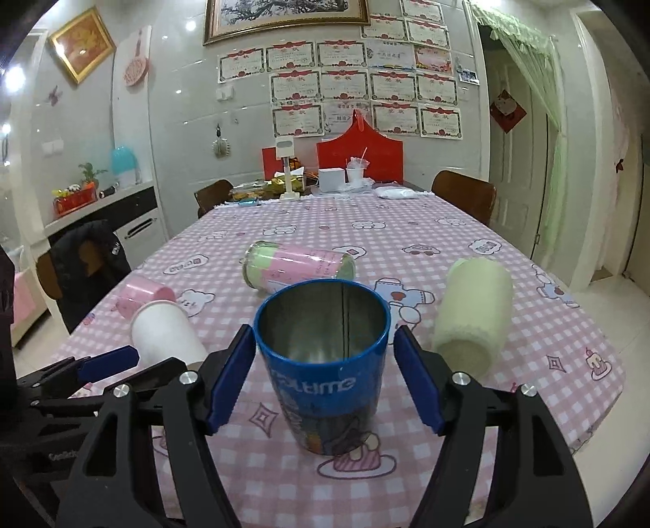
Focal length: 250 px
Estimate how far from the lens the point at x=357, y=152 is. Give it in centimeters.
107.2
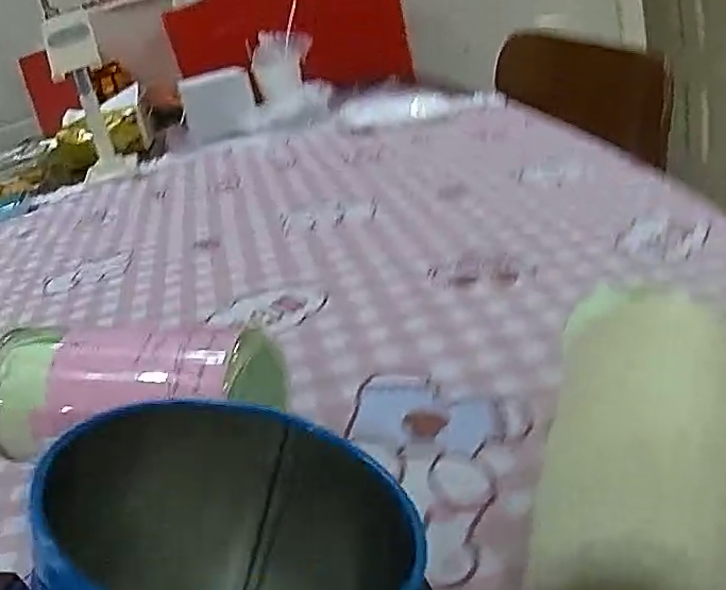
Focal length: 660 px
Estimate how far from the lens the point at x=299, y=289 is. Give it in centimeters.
42.9
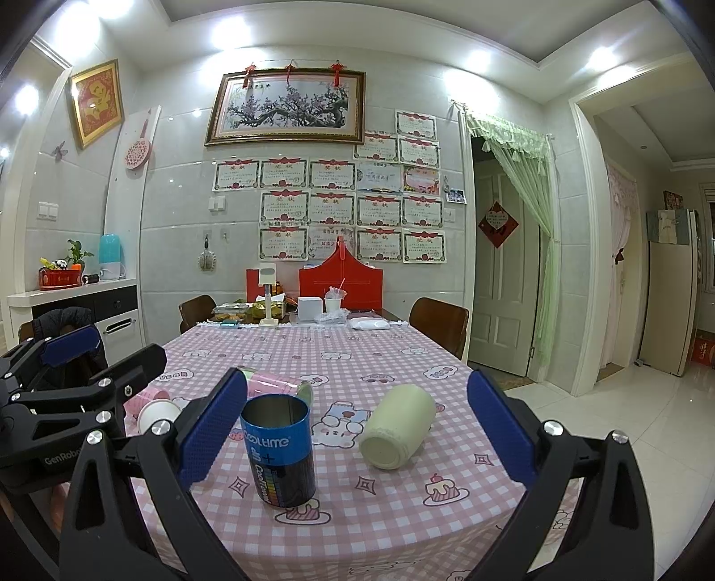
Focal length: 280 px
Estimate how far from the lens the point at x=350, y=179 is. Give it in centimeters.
148.3
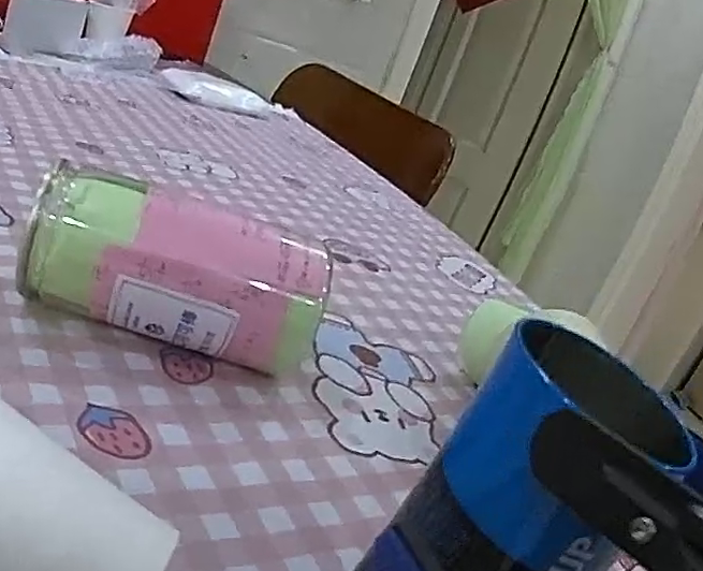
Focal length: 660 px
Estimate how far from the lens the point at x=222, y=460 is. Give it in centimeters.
24.9
